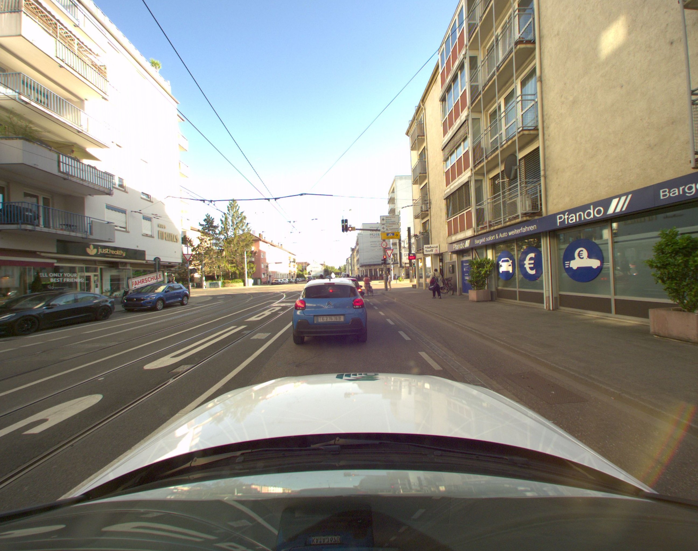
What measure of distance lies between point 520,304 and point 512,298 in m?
0.62

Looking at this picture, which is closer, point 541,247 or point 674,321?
point 674,321

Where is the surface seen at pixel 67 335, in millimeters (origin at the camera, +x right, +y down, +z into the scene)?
(-9165, 1954, 8366)

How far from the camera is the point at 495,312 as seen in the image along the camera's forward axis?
27.6 feet

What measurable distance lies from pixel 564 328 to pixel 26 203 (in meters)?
23.2

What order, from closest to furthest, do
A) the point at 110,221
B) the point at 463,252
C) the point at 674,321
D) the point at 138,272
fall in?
the point at 674,321 → the point at 463,252 → the point at 110,221 → the point at 138,272

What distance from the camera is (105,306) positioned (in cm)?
1215

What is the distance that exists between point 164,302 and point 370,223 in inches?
2474

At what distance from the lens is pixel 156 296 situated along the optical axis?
15.1 metres

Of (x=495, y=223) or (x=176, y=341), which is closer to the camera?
(x=176, y=341)

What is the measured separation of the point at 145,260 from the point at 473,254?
75.0 feet

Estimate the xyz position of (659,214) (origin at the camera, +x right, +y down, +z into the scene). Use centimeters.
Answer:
(763, -146, 651)

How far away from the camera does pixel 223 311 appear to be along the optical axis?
12.6 meters

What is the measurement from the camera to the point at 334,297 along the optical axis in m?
5.75

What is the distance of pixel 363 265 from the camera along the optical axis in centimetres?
7412

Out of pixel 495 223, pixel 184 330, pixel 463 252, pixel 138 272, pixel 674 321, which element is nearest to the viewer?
pixel 674 321

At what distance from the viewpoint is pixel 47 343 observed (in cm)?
717

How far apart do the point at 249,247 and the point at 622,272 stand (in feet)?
203

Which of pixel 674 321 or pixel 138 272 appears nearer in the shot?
pixel 674 321

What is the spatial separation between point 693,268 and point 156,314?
18339 millimetres

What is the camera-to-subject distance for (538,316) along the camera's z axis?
7.28m

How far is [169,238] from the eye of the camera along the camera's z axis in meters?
22.6

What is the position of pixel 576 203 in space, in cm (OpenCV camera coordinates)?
(617, -194, 723)
